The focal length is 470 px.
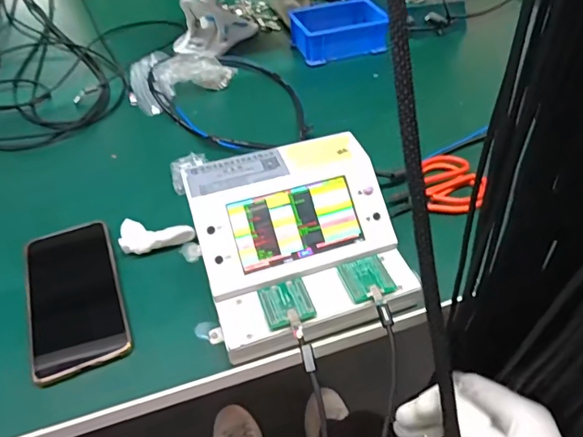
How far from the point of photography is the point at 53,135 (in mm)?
619

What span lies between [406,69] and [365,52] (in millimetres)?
79

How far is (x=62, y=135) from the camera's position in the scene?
62.1 cm

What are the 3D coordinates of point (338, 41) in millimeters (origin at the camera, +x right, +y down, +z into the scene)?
(74, -272, 718)

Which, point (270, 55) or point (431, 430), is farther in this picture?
point (270, 55)

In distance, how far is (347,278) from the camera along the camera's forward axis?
0.406m

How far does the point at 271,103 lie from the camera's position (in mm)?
708

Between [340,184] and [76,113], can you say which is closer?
[340,184]

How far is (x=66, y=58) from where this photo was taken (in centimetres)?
75.3

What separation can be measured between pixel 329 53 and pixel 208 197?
41.4cm

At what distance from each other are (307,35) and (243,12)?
227 mm

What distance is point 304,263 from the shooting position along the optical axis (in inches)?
16.32

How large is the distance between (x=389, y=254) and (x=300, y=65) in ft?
1.453

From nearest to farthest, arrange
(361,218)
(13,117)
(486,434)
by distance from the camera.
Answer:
(486,434)
(361,218)
(13,117)

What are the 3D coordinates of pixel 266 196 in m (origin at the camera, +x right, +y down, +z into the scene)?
(-0.021, -0.020, 0.421)

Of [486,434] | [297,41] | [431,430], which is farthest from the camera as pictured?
[297,41]

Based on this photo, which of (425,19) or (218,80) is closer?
(218,80)

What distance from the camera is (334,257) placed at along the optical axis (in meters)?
0.420

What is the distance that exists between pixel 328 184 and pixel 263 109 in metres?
0.318

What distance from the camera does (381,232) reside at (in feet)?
1.398

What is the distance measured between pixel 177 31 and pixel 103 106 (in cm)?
22.5

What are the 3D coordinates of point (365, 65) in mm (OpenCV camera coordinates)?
(117, -240, 727)

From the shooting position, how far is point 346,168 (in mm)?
436
